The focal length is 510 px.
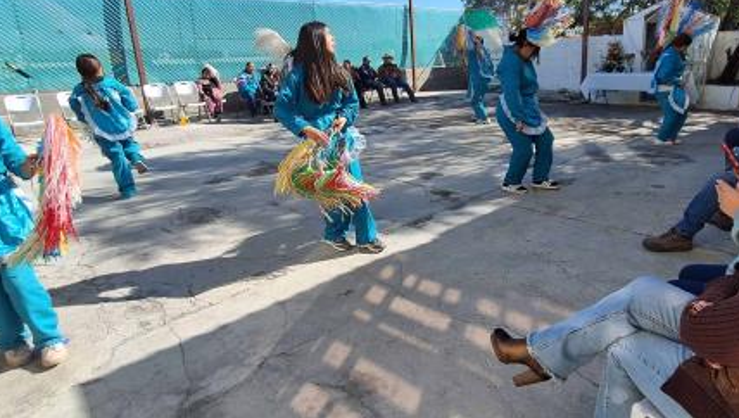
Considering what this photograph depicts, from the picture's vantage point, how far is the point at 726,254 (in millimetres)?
3232

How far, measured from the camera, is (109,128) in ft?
19.3

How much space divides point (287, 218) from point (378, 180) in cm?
150

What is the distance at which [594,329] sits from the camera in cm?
167

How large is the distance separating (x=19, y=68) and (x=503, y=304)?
40.4 ft

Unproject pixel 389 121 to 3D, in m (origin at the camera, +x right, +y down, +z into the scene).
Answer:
(0.48, -1.91, 11.00)

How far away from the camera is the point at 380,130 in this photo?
9855 mm

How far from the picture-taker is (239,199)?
221 inches

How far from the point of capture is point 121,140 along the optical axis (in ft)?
19.7

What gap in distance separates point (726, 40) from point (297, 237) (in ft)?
38.8

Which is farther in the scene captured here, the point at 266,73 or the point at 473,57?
the point at 266,73

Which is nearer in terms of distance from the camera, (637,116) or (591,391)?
(591,391)

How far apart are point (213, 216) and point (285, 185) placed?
1722 mm

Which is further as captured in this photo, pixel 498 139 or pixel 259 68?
pixel 259 68

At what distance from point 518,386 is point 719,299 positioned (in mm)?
924

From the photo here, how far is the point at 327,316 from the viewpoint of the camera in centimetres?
302

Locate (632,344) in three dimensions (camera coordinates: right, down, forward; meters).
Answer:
(0.85, 0.44, 1.55)

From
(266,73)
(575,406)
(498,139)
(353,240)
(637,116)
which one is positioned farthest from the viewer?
(266,73)

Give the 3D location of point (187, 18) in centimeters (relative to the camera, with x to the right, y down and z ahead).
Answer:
(-445, -481, 1336)

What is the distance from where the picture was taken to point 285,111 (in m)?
3.56

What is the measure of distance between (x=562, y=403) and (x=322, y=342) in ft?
4.11

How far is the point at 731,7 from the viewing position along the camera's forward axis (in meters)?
11.1

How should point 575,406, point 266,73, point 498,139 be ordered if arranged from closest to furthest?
point 575,406
point 498,139
point 266,73
